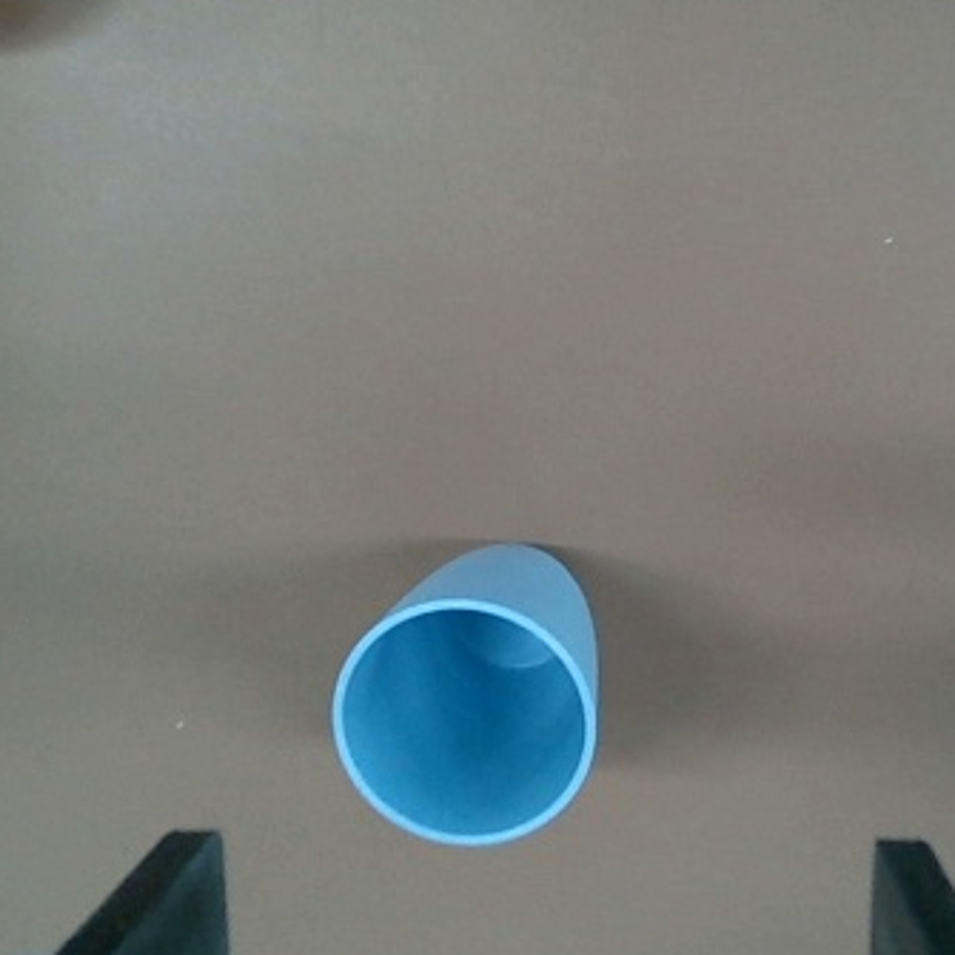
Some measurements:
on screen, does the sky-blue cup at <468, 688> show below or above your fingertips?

Above.

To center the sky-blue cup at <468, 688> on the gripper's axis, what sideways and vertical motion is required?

Left by 4.8 centimeters; down by 5.4 centimeters.

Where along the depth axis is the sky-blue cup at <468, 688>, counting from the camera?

Around 41.5 centimeters.

